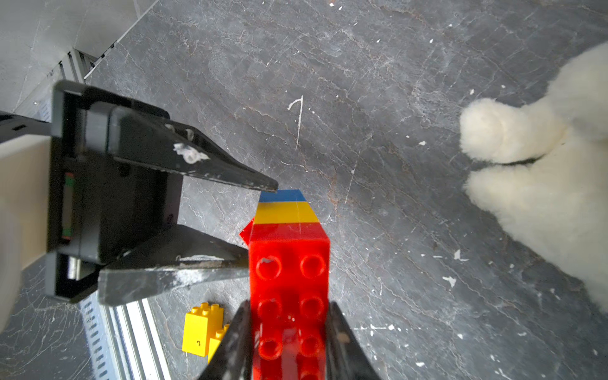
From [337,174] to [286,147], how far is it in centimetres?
7.5

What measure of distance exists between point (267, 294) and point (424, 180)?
0.214 metres

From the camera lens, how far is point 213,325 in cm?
25.4

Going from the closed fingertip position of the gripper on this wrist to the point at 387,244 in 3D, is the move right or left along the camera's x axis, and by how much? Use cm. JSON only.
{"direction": "right", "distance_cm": 10.0}

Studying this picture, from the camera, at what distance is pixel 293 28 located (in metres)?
0.302

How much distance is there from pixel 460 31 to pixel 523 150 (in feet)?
0.511

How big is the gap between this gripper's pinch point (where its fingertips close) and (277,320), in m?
0.018

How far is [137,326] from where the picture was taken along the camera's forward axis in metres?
0.310

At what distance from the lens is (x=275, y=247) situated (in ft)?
0.254

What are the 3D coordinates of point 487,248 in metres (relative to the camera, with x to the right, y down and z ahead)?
(0.185, 0.051, 0.201)

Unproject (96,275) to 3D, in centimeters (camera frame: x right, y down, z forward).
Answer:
(-10.5, 4.2, 11.4)

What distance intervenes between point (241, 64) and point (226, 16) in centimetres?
9.2

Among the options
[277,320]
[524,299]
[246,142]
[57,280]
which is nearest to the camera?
[277,320]

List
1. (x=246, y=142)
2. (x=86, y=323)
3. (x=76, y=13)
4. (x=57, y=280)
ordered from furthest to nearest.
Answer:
(x=76, y=13), (x=86, y=323), (x=246, y=142), (x=57, y=280)

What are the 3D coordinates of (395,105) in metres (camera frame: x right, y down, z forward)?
(0.119, -0.092, 0.245)

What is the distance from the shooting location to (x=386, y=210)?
232 mm

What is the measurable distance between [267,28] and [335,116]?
17.3 centimetres

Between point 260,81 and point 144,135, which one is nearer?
point 144,135

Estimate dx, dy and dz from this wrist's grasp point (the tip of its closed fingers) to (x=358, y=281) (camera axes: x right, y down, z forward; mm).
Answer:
(70, 42, 135)

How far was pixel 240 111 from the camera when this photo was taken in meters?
0.308

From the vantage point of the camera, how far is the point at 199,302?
285 millimetres

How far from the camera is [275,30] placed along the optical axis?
310 mm

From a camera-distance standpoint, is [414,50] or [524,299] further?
[414,50]

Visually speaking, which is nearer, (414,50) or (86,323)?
(414,50)

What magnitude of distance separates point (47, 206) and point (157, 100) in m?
0.337

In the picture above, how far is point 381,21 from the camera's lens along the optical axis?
26.5 cm

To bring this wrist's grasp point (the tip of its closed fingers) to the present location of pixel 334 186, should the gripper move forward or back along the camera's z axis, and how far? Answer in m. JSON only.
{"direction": "forward", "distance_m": 0.157}
